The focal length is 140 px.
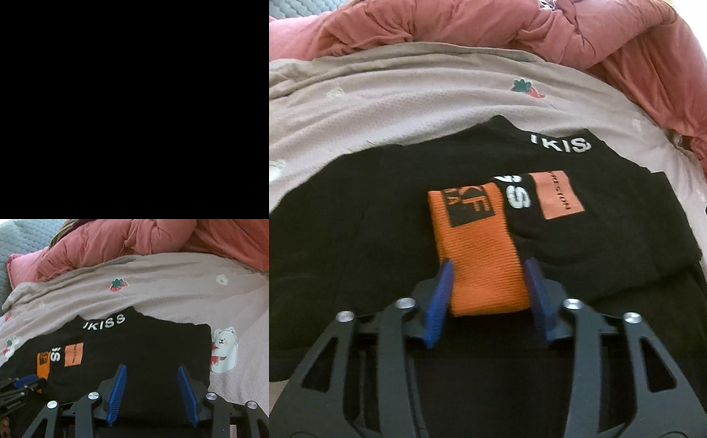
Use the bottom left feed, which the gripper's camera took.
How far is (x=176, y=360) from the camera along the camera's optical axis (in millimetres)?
199

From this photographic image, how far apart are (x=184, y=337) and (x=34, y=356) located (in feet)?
1.07

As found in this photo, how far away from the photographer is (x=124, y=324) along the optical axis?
0.27 metres

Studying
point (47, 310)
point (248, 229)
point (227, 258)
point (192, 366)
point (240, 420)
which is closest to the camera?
point (240, 420)

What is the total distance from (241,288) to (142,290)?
0.825 feet

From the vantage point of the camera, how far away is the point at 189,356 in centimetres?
19.7

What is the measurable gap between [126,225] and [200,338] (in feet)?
1.38

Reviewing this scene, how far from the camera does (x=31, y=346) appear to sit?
297 millimetres

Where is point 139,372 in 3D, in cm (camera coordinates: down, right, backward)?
(6.4, 0.6, -20.2)

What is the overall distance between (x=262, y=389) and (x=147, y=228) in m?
0.48

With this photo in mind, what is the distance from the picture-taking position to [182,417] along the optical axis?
142mm

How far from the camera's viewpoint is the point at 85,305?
355mm

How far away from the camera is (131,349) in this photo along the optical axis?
23.2 centimetres

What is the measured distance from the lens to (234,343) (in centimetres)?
19.6

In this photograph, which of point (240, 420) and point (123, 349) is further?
point (123, 349)

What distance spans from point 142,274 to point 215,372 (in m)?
0.32

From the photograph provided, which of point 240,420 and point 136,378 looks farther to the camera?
point 136,378

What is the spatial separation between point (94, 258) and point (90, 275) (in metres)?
0.07

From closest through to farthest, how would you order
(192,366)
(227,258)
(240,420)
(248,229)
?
(240,420) → (192,366) → (248,229) → (227,258)

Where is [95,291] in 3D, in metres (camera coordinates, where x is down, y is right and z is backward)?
(-0.106, -0.114, -0.394)

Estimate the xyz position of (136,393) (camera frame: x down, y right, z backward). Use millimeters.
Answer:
(87, 0, -179)

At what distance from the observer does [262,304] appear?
0.22 meters

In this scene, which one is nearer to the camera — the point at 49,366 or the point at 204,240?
the point at 49,366
